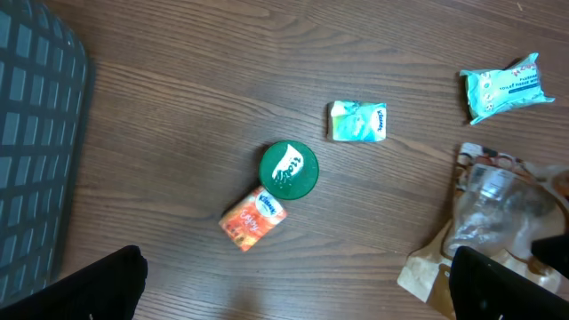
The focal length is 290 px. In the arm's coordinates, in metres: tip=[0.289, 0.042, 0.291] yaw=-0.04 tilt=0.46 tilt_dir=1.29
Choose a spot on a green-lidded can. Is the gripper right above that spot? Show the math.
Green-lidded can: at (289, 170)
Where the gripper would land: (259, 186)
Error right in the image: about 0.029 m
Error up in the image: about 0.023 m
Image right, in the arm's axes = (cos(yaw), sin(yaw)) = (cos(-0.04), sin(-0.04)) = (0.999, -0.040)
Image up, in the arm's axes = (-sin(yaw), cos(yaw)) = (0.040, 0.999)
Move = error right * image right + error up * image up = 0.029 * (0.999, -0.040) + 0.023 * (0.040, 0.999) = (0.030, 0.022) m
Goal = tip + move = (0.289, 0.042) + (0.030, 0.022) = (0.319, 0.064) m
Length of the move = sqrt(0.030^2 + 0.022^2) = 0.037 m
Lined up (within 0.02 m)? 0.037 >= 0.02, so no
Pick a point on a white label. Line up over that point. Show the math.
White label: at (268, 204)
Where the gripper would land: (259, 186)
Error right in the image: about 0.011 m
Error up in the image: about -0.024 m
Image right, in the arm's axes = (cos(yaw), sin(yaw)) = (cos(-0.04), sin(-0.04)) = (0.999, -0.040)
Image up, in the arm's axes = (-sin(yaw), cos(yaw)) = (0.040, 0.999)
Move = error right * image right + error up * image up = 0.011 * (0.999, -0.040) + (-0.024) * (0.040, 0.999) = (0.010, -0.024) m
Goal = tip + move = (0.289, 0.042) + (0.010, -0.024) = (0.299, 0.018) m
Length of the move = sqrt(0.010^2 + (-0.024)^2) = 0.026 m
Lined up to begin with (within 0.02 m)? 0.026 >= 0.02, so no
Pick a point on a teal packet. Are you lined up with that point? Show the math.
Teal packet: at (502, 90)
Where the gripper would land: (259, 186)
Error right in the image: about 0.329 m
Error up in the image: about 0.130 m
Image right, in the arm's axes = (cos(yaw), sin(yaw)) = (cos(-0.04), sin(-0.04)) = (0.999, -0.040)
Image up, in the arm's axes = (-sin(yaw), cos(yaw)) = (0.040, 0.999)
Move = error right * image right + error up * image up = 0.329 * (0.999, -0.040) + 0.130 * (0.040, 0.999) = (0.334, 0.117) m
Goal = tip + move = (0.289, 0.042) + (0.334, 0.117) = (0.623, 0.159) m
Length of the move = sqrt(0.334^2 + 0.117^2) = 0.354 m
Lined up (within 0.02 m)? 0.354 >= 0.02, so no
